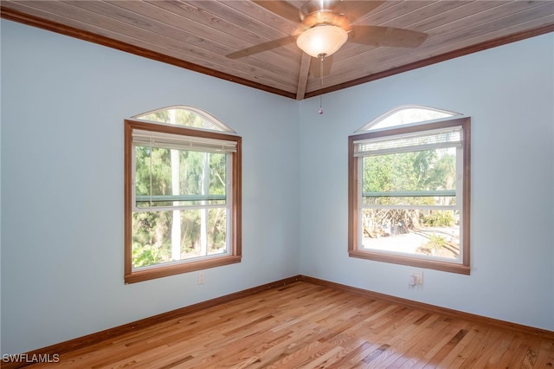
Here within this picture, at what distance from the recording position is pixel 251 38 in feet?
9.40

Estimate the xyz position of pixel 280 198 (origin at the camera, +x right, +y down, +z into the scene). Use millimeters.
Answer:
(41, 193, 4316)

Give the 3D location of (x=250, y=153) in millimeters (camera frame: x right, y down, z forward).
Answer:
(-329, -383, 3973)

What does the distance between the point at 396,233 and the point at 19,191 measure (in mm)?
3610

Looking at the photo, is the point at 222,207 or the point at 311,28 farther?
the point at 222,207

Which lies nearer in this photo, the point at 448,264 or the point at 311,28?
the point at 311,28

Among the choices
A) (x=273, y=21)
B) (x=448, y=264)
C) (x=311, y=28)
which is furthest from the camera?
(x=448, y=264)

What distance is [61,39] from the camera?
2.59 meters

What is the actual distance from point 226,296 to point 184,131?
192cm

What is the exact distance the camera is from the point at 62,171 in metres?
2.58

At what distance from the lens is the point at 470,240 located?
3.11 metres

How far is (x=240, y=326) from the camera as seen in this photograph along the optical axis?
3.02 metres

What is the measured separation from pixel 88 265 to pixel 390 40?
3047 mm

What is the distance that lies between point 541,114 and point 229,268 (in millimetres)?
3390

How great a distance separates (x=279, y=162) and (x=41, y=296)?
9.39 ft

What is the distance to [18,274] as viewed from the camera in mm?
2379

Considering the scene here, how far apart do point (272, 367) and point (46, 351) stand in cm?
177

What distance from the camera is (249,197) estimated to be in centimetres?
396

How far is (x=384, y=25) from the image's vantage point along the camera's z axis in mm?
2621

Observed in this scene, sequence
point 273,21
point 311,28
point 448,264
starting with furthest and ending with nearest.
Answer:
1. point 448,264
2. point 273,21
3. point 311,28

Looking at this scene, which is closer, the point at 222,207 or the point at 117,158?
the point at 117,158

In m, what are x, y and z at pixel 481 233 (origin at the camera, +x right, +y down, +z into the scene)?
(1.96, 0.47, 3.05)

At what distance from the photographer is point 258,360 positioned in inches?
94.5
